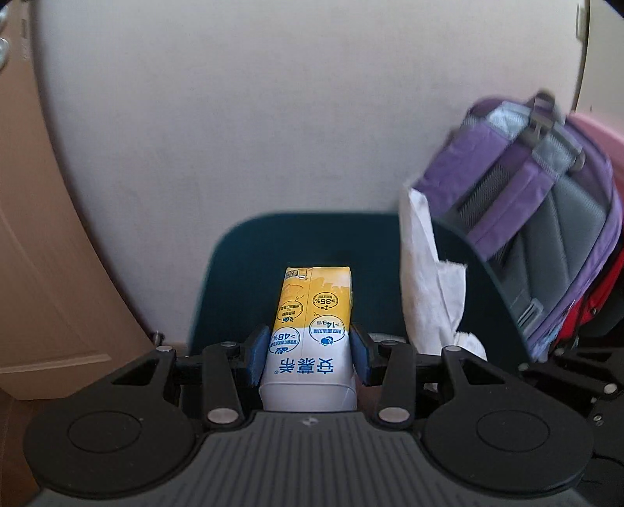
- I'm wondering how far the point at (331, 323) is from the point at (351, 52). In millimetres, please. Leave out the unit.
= 387
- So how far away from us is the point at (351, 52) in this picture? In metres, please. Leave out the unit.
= 0.336
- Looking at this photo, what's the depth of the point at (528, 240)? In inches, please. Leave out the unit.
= 10.5
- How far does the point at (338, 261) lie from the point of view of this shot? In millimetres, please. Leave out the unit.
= 293
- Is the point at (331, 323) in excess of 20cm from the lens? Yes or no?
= No
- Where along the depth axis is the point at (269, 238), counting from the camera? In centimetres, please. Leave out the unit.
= 26.4
